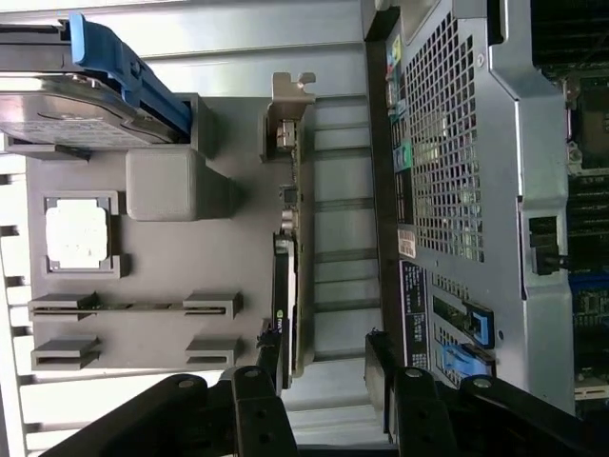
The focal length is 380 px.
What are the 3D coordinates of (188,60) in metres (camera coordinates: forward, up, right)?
(0.285, 0.132, -0.088)

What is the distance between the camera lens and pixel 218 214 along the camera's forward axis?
225 mm

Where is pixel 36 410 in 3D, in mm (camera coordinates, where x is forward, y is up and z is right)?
(302, -145, -217)

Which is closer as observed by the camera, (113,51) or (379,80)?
(113,51)

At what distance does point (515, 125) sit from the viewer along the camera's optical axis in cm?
12.4

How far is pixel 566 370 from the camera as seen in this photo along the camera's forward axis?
12.9cm

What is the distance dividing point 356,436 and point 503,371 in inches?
7.77

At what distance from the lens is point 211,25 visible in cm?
28.3

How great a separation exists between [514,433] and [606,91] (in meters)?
0.291

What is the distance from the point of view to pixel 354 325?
0.299m

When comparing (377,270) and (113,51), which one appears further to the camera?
(377,270)

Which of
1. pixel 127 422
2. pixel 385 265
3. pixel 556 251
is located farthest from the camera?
pixel 385 265

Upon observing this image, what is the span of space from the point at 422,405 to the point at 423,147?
15.9cm

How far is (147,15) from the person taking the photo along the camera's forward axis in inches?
11.13

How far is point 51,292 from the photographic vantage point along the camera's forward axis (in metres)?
0.283

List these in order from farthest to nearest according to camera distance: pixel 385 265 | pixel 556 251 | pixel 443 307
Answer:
1. pixel 385 265
2. pixel 443 307
3. pixel 556 251

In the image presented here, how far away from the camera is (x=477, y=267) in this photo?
6.26 inches

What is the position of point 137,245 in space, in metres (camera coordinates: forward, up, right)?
(0.286, -0.009, -0.127)

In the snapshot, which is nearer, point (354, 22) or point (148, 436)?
point (148, 436)

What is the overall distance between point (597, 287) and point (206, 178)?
296 millimetres

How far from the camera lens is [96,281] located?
285 mm

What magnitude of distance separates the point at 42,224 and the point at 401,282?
0.898ft

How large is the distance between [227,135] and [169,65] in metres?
0.071
